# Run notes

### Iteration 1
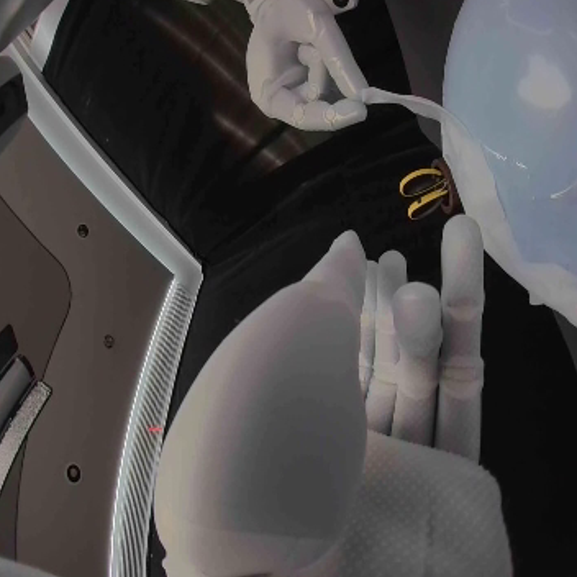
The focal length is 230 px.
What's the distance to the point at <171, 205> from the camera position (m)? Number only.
1.44
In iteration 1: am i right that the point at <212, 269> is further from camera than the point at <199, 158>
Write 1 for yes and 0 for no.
1

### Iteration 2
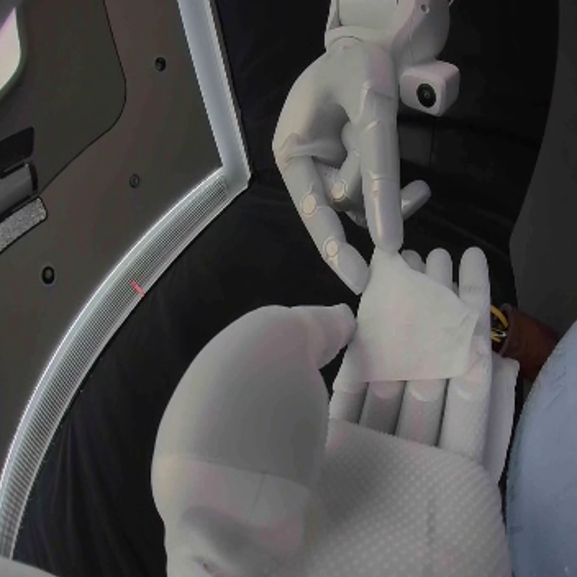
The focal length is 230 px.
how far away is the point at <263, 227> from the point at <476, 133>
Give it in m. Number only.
1.16

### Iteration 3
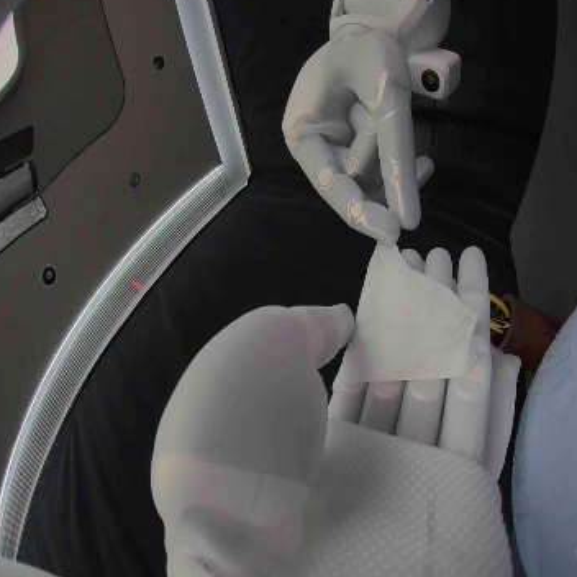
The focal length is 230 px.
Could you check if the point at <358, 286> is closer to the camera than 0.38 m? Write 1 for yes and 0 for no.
0
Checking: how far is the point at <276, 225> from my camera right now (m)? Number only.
1.25

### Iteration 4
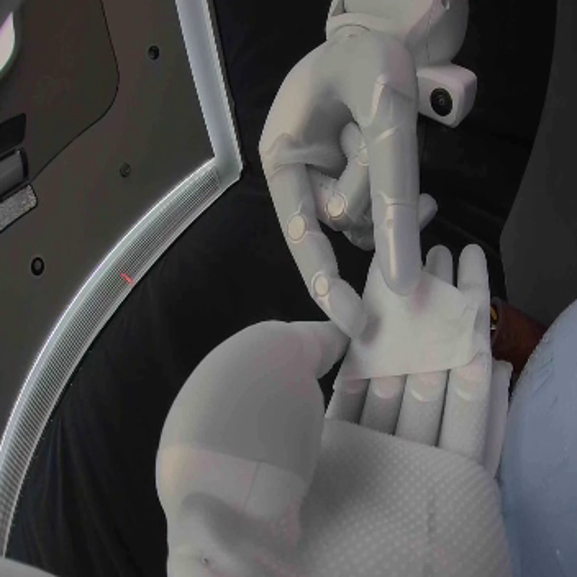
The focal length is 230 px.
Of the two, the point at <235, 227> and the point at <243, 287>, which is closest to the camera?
point at <243, 287>
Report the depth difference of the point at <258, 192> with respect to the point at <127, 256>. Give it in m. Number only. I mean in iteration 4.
0.30
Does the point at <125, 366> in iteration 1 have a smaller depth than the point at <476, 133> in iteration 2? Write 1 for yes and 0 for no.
0
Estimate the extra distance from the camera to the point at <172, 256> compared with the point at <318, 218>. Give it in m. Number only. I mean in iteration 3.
0.19
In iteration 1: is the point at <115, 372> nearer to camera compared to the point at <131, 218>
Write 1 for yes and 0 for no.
1
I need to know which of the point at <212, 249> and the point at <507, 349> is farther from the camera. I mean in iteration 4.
point at <212, 249>
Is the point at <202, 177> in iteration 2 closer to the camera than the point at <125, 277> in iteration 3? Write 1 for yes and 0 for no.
0
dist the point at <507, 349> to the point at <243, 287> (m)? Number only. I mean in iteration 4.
0.97
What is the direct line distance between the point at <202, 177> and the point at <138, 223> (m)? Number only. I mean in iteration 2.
0.47
